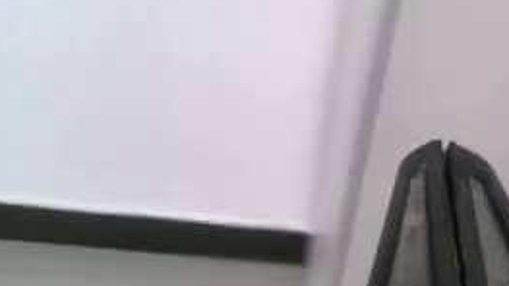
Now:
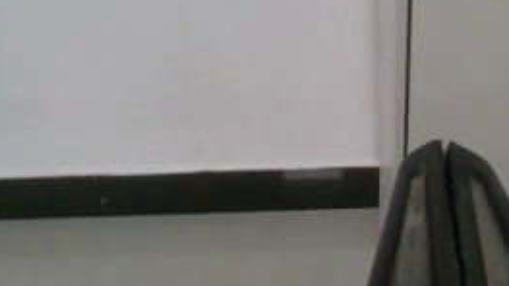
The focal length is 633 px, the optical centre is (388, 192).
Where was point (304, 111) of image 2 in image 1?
[248, 176]
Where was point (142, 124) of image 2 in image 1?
[83, 166]
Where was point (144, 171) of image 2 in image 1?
[79, 207]
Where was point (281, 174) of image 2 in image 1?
[216, 228]
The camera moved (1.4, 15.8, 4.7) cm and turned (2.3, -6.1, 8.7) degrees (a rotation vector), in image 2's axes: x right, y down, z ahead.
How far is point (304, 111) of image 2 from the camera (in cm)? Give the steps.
Match in image 1: (248, 176)
Lens distortion: small
Without the rotation = (248, 176) rotated by (-2.3, 6.1, -8.7) degrees = (318, 217)
Disparity in y = 217 - 111 = 106 px
Pixels from centre = 217 - 192 = 25 px
Depth = (focal length * move down - pixels from centre * move ahead) / disparity = (633 * 15.8 - 25 * 4.7) / 106 = (10001.4 - 117.5) / 106 = 9883.9 / 106 = 93.2 cm
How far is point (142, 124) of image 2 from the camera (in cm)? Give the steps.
Match in image 1: (83, 166)
Lens distortion: small
Without the rotation = (83, 166) rotated by (-2.3, 6.1, -8.7) degrees = (163, 231)
Disparity in y = 231 - 124 = 107 px
Pixels from centre = 231 - 192 = 39 px
Depth = (focal length * move down - pixels from centre * move ahead) / disparity = (633 * 15.8 - 39 * 4.7) / 107 = (10001.4 - 183.3) / 107 = 9818.1 / 107 = 91.8 cm
